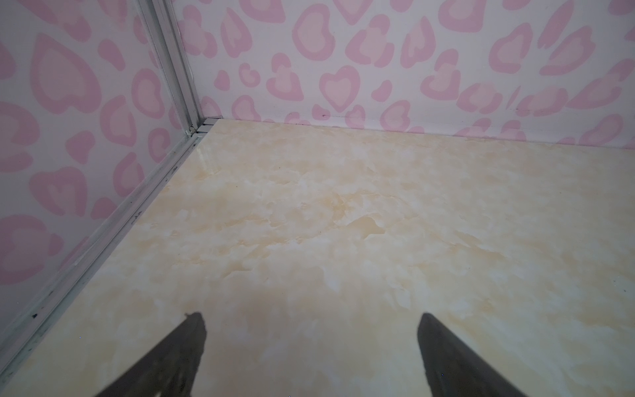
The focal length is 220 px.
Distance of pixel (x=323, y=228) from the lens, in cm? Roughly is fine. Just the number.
26
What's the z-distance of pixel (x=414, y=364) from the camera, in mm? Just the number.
170
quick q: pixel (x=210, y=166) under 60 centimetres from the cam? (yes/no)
Yes.
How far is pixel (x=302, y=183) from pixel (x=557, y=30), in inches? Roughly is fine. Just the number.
17
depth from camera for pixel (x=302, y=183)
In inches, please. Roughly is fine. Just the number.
12
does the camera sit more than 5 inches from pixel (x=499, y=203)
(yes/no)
Yes.
